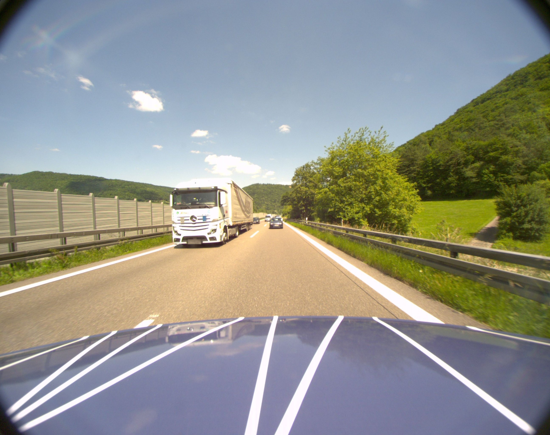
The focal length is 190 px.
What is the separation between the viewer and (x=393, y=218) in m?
19.9

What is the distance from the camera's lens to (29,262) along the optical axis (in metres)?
5.69

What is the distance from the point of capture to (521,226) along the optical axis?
27.2 m

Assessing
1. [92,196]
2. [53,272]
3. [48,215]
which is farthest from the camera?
[92,196]

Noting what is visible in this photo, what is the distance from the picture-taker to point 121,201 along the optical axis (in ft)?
49.7

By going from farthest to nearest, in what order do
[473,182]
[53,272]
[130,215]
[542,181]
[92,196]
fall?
[473,182], [542,181], [130,215], [92,196], [53,272]

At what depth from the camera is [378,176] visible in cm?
1891

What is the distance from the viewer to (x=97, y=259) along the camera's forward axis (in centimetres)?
770

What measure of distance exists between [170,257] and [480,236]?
4599 cm

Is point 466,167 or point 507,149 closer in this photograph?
point 507,149

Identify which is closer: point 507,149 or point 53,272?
point 53,272

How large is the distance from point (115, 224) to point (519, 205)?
48.9 m

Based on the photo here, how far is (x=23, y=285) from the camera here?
17.0ft

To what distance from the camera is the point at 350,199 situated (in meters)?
19.8

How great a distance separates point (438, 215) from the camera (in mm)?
56217

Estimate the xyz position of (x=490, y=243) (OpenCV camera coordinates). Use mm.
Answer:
(32671, 3617, 29401)

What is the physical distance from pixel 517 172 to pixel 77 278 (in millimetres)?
116808

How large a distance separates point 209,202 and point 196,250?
3.24 meters

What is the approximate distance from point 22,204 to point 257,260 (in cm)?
1184

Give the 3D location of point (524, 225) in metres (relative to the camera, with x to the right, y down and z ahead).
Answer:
(34.93, 0.86, 27.13)

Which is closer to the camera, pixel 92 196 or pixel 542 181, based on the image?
pixel 92 196

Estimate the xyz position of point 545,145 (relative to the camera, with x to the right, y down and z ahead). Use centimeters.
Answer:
(8873, -2444, 6351)

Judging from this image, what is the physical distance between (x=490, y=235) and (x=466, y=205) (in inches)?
1721
